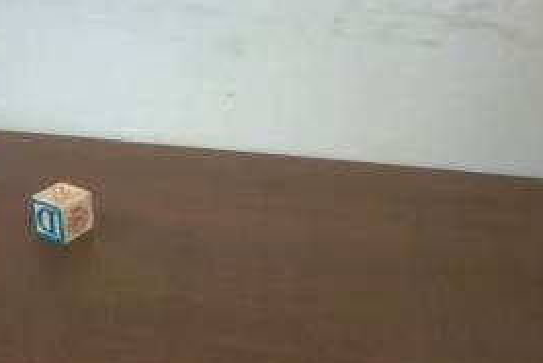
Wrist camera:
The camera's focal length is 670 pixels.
Can I get the width of the cube @ column 60, row 204, in centimeters? A rough figure will do.
about 4 cm
For this image, determine the depth of the cube @ column 60, row 204. Report lengths in centimeters. A rough figure will do.
about 46 cm
